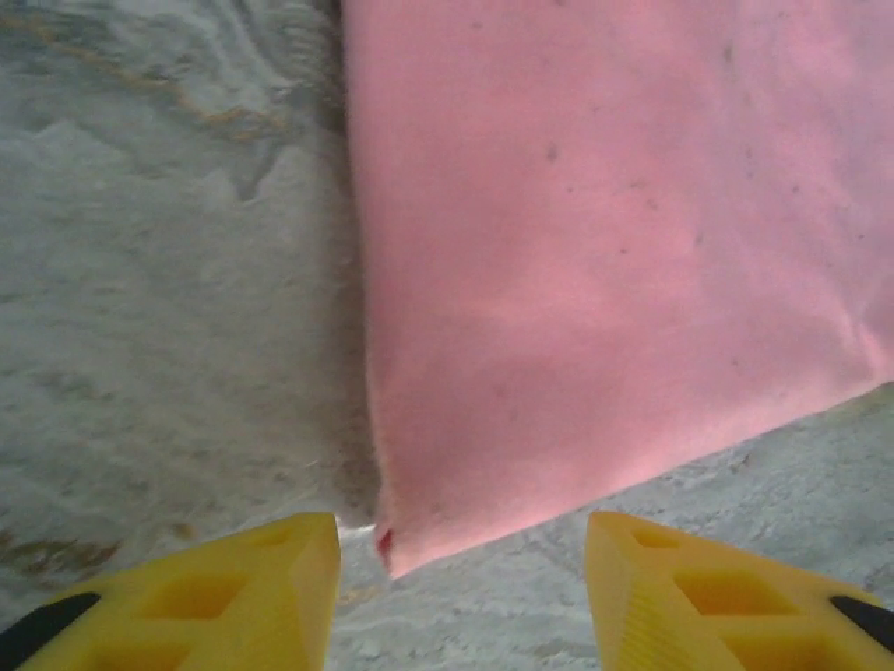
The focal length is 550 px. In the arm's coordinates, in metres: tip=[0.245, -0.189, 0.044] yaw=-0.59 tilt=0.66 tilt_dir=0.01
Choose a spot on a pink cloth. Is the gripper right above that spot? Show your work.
Pink cloth: pixel (625, 201)
Going straight down, the gripper lands at: (395, 494)
Gap right in the picture ≈ 0.065 m
Gap up in the picture ≈ 0.065 m
Picture right, in the arm's axes = (cos(yaw), sin(yaw)) = (cos(-0.59), sin(-0.59)) = (0.831, -0.556)
Picture up, in the arm's axes = (-sin(yaw), cos(yaw)) = (0.556, 0.831)
Move = gap right × picture right + gap up × picture up = 0.065 × (0.831, -0.556) + 0.065 × (0.556, 0.831) = (0.090, 0.018) m
Target = tip + move = (0.245, -0.189) + (0.090, 0.018) = (0.335, -0.171) m
Length of the move = √(0.090² + 0.018²) = 0.092 m
Lined up (within 0.02 m)? 0.092 ≥ 0.02, so no
